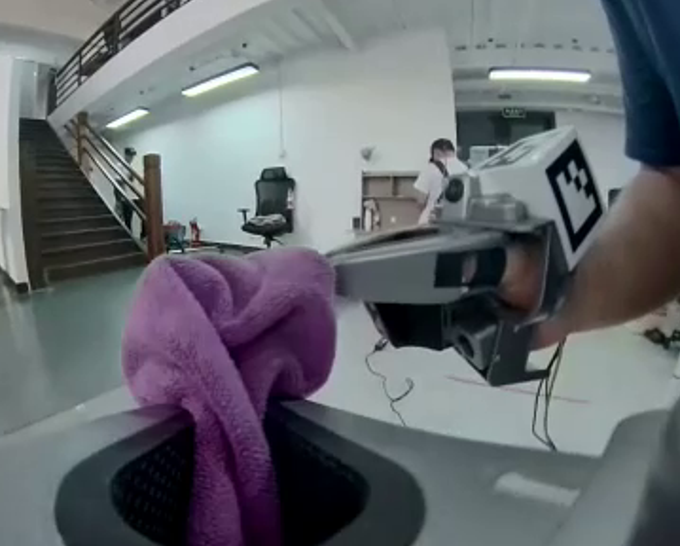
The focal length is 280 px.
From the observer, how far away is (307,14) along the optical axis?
2.26 meters

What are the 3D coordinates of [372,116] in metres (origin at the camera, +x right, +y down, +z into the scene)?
(0.429, -1.676, 2.983)

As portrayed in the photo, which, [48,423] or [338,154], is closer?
[48,423]

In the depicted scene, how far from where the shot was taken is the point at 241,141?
350.7cm

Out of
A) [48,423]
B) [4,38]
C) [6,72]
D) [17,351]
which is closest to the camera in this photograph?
[48,423]

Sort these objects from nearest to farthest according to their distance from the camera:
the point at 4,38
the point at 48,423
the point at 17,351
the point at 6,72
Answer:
the point at 48,423 < the point at 17,351 < the point at 6,72 < the point at 4,38

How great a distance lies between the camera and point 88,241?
2298 millimetres

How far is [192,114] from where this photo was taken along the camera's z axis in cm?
363.4

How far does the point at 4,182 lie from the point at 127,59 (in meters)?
2.20

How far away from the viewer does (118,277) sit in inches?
85.59

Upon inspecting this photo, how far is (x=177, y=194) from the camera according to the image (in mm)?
4033

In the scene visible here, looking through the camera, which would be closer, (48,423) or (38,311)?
(48,423)

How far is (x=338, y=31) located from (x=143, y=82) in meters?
2.47

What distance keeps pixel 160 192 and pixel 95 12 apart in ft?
20.07

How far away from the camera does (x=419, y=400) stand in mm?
1555

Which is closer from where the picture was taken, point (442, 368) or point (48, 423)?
point (48, 423)

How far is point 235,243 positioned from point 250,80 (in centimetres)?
231.7

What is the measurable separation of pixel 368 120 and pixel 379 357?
2440 mm

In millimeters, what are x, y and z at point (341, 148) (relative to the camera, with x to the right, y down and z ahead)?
(75, -1389, 3145)

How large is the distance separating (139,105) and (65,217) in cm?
267.8

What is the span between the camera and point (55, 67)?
3364 millimetres

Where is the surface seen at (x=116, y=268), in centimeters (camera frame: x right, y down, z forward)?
(-232.6, -2.6, 239.8)

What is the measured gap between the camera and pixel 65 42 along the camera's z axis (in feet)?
10.44
